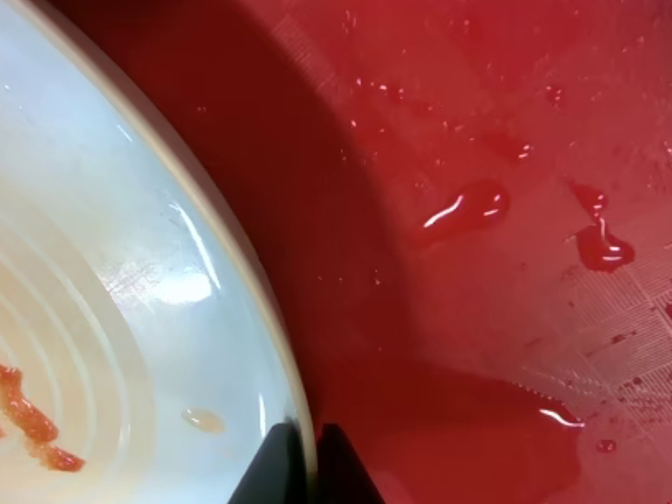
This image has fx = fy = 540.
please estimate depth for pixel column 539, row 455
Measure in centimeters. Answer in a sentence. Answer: The distance from the camera to pixel column 539, row 455 is 9.6 cm.
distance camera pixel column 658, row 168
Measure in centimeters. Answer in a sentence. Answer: The depth of pixel column 658, row 168 is 6.9 cm.
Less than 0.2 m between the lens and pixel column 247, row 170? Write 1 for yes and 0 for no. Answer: 1
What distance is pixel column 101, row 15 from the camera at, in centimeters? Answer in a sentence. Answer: The camera is separated from pixel column 101, row 15 by 6.8 cm.
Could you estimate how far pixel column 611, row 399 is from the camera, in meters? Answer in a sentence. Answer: Measured from the camera, pixel column 611, row 399 is 0.089 m away.
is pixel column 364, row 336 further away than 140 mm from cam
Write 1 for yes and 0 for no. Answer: 0
